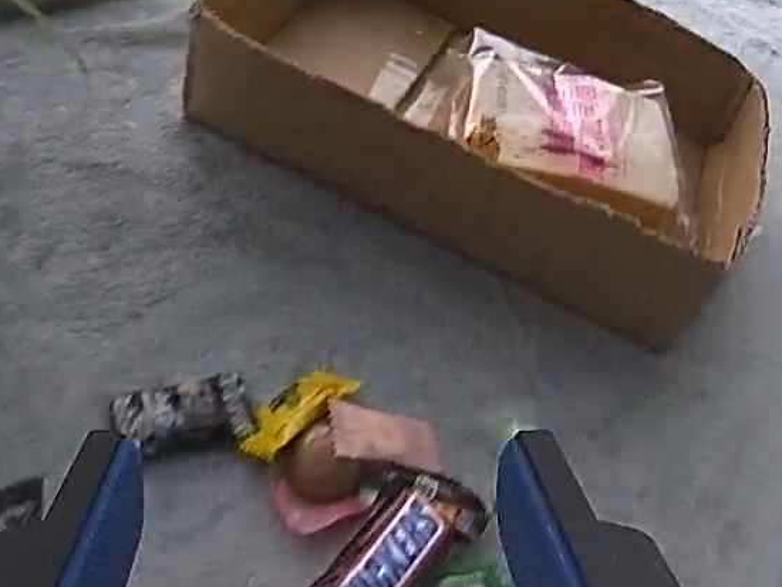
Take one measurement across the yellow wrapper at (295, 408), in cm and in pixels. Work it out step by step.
Actual size ≈ 4.5 cm
Edges: (241, 454), (337, 373)
Size in the image = √((337 − 241)² + (454 − 373)²) = 126 px
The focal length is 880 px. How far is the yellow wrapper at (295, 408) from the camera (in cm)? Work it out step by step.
Distance from the camera = focal length × actual size ÷ size in the image = 880 × 4.5 ÷ 126 = 31.4 cm
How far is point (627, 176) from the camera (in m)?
0.373
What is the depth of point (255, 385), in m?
0.320
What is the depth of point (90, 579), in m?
0.086
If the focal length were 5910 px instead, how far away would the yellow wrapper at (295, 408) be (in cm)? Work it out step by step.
Distance from the camera = focal length × actual size ÷ size in the image = 5910 × 4.5 ÷ 126 = 211.1 cm
